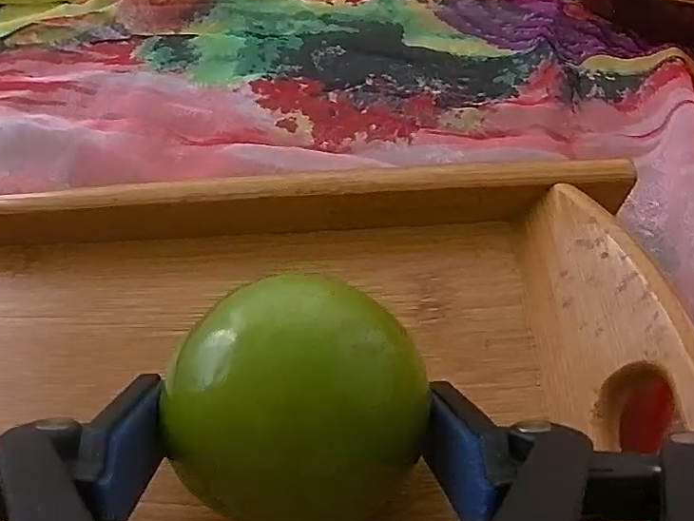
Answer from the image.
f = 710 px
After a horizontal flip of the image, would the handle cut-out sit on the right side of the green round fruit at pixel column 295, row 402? no
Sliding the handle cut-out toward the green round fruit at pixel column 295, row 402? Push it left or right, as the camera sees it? left
